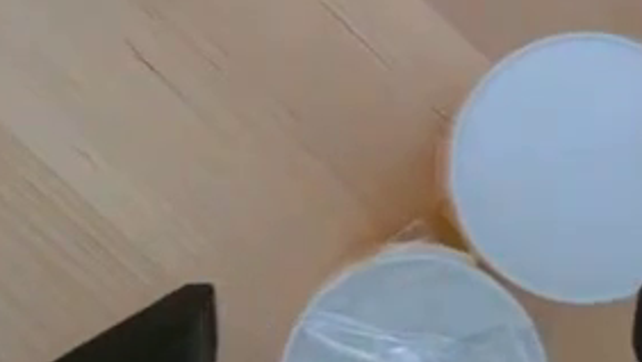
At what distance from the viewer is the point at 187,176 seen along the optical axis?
18.7cm

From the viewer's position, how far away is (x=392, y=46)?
0.183 m

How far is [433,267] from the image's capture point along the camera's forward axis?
118 millimetres

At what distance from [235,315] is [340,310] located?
0.241ft

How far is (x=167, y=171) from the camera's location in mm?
188

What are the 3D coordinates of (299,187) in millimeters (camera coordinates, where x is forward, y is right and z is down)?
(185, -5, 2)

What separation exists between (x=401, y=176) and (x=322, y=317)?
71 mm

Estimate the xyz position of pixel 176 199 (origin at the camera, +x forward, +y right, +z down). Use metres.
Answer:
(0.188, -0.036, 0.005)

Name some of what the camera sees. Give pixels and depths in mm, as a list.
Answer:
- white cap (581,167): 114 mm

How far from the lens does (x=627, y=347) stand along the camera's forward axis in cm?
18.0

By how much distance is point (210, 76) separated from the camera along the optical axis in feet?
0.611

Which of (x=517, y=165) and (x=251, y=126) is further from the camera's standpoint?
(x=251, y=126)

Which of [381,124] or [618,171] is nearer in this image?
[618,171]

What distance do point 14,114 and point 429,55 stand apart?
10.4 cm

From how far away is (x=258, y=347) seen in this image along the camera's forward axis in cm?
18.7

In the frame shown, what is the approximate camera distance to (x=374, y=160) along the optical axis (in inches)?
7.24
